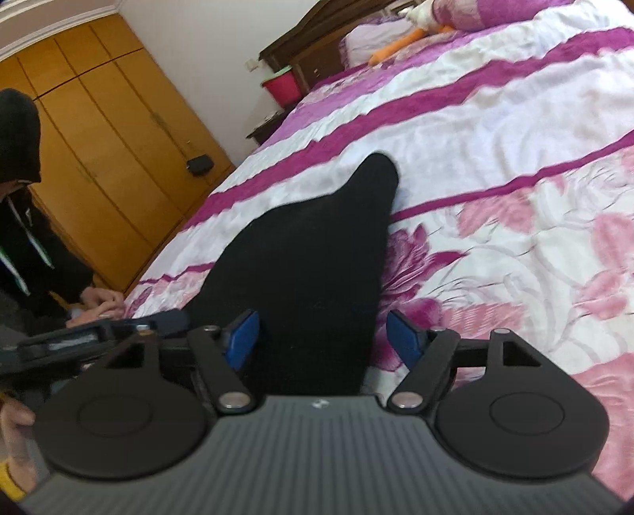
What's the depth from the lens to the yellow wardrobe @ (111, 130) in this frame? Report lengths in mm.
It's about 1671 millimetres away.
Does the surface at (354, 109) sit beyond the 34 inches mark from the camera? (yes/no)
No.
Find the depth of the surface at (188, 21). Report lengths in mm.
The camera is 1735 millimetres from the surface at (188, 21).
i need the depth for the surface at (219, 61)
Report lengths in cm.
Approximately 198.0 centimetres.
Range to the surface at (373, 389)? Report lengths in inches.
It's roughly 5.2 inches from the lens.
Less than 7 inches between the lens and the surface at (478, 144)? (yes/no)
No.
